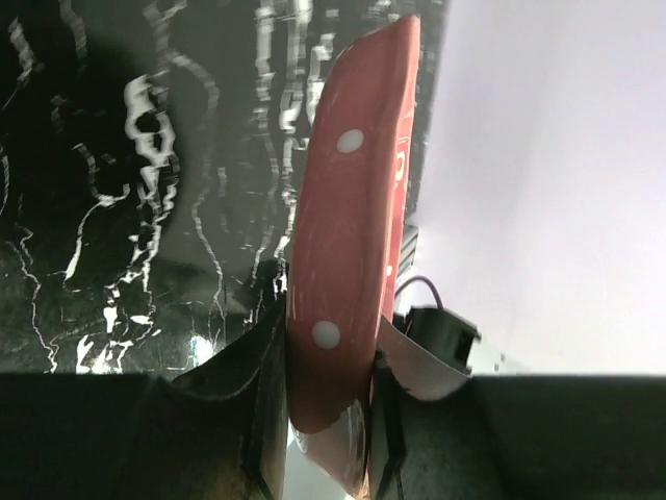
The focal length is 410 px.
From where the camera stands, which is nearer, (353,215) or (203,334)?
(353,215)

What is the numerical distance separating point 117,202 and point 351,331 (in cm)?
15.2

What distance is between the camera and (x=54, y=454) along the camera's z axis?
0.030 meters

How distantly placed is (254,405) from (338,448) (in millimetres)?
53

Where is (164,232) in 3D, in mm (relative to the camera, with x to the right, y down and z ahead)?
(-95, -12, 226)

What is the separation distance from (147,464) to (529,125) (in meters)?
0.727

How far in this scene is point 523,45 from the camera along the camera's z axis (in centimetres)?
61.2

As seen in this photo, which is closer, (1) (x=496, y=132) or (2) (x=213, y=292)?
(2) (x=213, y=292)

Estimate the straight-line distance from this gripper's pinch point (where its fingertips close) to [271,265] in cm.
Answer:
19.4

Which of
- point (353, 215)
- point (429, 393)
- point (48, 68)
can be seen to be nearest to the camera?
point (429, 393)

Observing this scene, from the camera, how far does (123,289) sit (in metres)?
0.210

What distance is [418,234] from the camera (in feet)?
2.585

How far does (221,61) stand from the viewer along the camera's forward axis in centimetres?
23.4

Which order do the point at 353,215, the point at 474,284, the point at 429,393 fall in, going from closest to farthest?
the point at 429,393 → the point at 353,215 → the point at 474,284

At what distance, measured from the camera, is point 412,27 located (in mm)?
107

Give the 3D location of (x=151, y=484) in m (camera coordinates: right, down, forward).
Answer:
(-0.016, 0.020, 0.035)

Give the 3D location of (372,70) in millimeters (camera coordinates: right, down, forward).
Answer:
(10, -48, 105)

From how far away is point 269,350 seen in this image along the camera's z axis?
91 millimetres

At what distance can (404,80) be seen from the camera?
10.4 centimetres

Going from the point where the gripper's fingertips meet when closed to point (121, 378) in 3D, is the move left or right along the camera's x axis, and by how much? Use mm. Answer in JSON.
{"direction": "left", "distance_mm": 16}

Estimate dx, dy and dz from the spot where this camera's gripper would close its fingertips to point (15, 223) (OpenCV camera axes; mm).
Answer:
(-123, -31, 8)

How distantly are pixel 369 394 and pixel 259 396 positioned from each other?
40 mm

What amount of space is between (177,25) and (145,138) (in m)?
0.059

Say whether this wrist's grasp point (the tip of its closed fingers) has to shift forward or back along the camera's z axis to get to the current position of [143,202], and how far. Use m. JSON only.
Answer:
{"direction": "forward", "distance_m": 0.059}

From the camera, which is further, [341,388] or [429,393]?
[341,388]

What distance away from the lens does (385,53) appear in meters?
0.105

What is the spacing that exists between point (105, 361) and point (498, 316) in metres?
0.710
